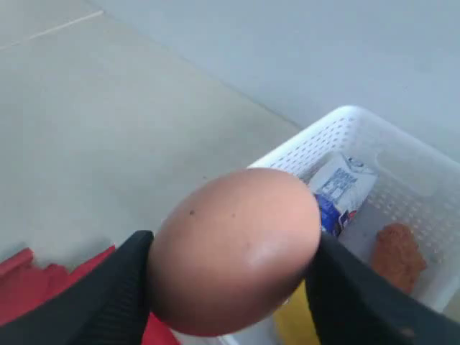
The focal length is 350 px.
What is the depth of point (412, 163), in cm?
29.5
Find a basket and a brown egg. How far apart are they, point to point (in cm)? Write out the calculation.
Basket: pixel (415, 192), depth: about 30.3 cm
Brown egg: pixel (231, 254), depth: about 9.0 cm
Gap in the image plane: about 15.8 cm
Depth gap = 30.3 - 9.0 = 21.3 cm
Distance = sqrt(gap in the image plane^2 + depth gap^2) = sqrt(15.8^2 + 21.3^2) = 26.5 cm
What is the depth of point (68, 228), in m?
0.327
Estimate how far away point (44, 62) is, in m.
0.505
